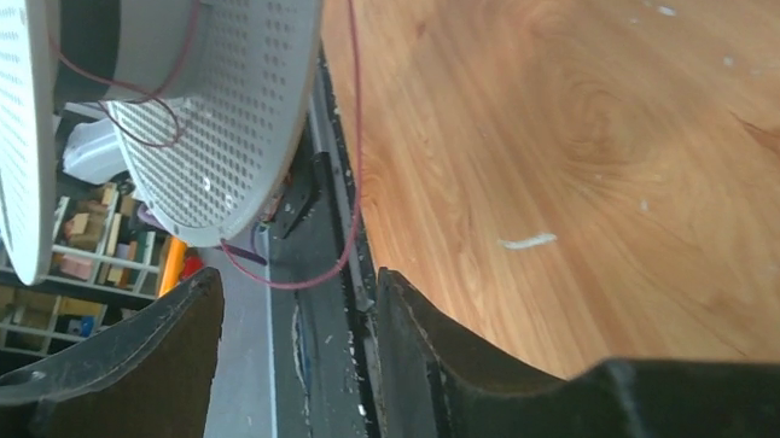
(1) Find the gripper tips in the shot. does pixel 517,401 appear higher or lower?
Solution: In the shot, pixel 517,401 appears lower than the gripper tips.
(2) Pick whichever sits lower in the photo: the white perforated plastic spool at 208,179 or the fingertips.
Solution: In the photo, the fingertips appear lower than the white perforated plastic spool at 208,179.
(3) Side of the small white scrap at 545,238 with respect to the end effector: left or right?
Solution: I'm going with right.
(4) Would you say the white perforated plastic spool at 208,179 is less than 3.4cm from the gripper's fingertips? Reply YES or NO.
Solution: NO.
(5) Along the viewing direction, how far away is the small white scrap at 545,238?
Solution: 22.4cm.
